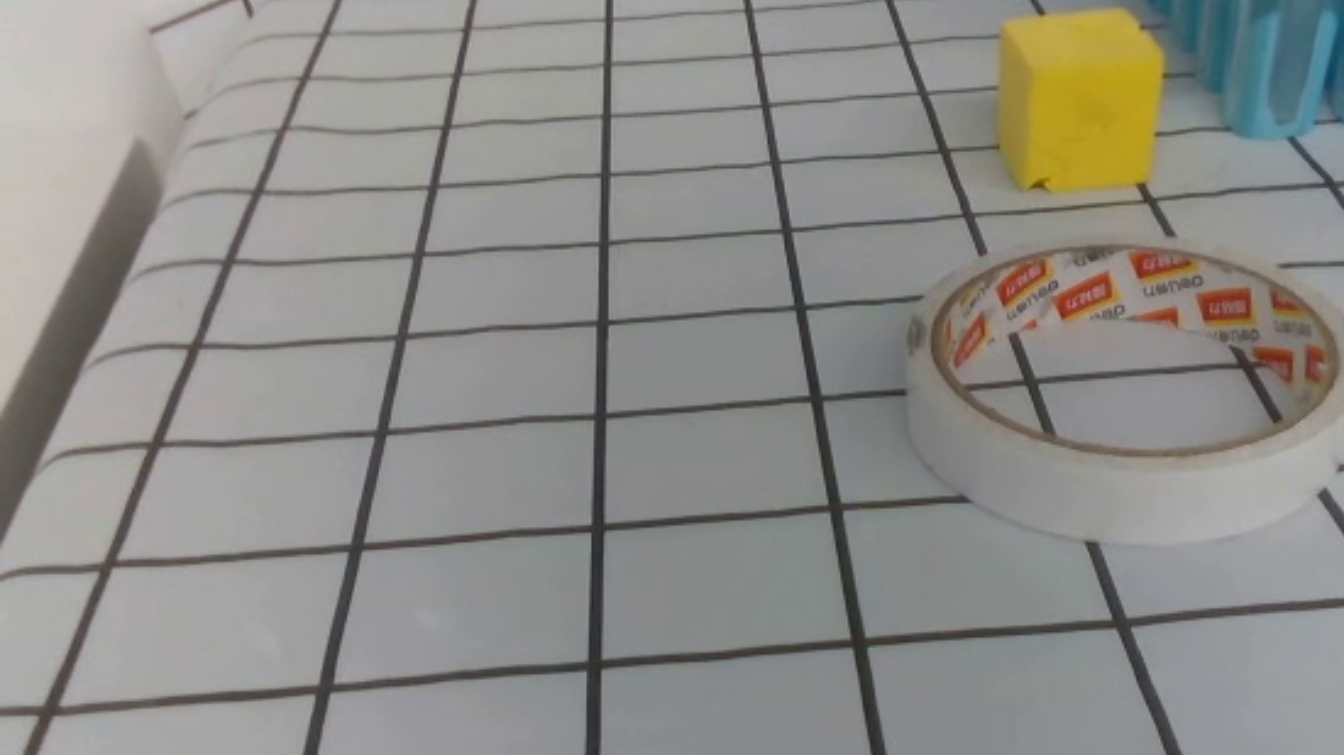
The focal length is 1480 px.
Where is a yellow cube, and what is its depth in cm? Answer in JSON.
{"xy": [1078, 72], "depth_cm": 39.7}
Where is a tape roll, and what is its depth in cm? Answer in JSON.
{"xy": [1051, 482], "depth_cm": 29.6}
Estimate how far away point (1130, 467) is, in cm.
29.0
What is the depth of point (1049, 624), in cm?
28.4
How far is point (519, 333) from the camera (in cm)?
37.4
